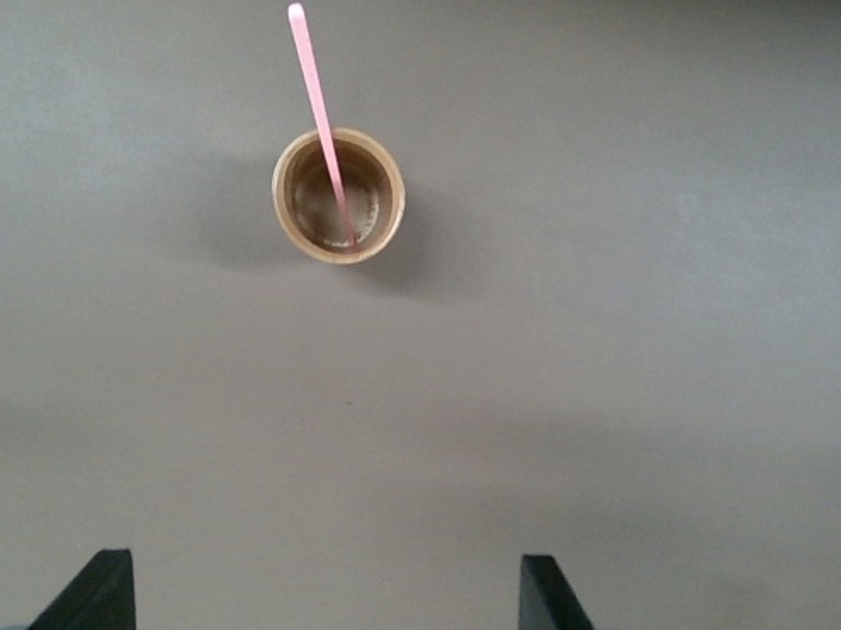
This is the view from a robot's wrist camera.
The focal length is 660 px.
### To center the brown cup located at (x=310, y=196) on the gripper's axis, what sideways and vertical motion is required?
1.4 in left / 4.8 in up.

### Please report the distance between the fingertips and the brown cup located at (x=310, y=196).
About 14.9 in.

